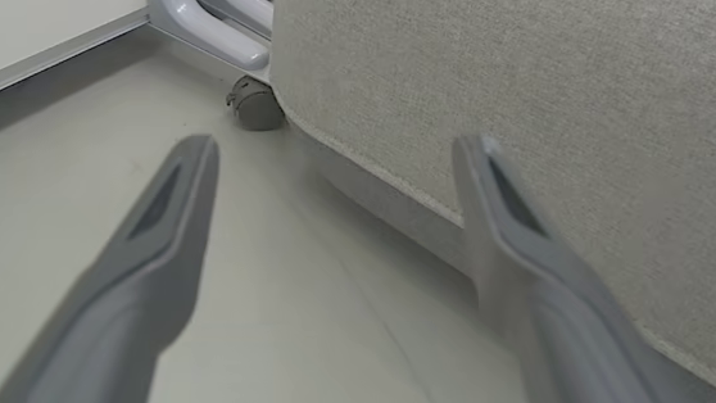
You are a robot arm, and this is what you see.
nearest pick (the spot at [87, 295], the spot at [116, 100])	The spot at [87, 295].
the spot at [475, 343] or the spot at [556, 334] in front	The spot at [556, 334].
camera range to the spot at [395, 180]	0.455 meters.
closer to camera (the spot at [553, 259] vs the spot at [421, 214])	The spot at [553, 259].
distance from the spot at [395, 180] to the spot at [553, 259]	0.380 meters.
